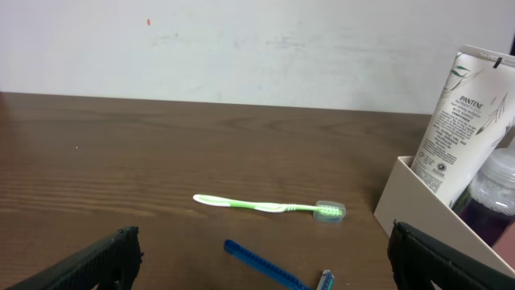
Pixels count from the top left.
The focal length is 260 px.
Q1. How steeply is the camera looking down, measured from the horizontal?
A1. 32°

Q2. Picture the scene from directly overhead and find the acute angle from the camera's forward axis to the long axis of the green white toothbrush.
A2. 84°

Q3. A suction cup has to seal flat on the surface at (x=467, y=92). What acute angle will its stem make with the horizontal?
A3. 12°

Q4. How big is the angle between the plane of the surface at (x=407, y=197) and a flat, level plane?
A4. 89°

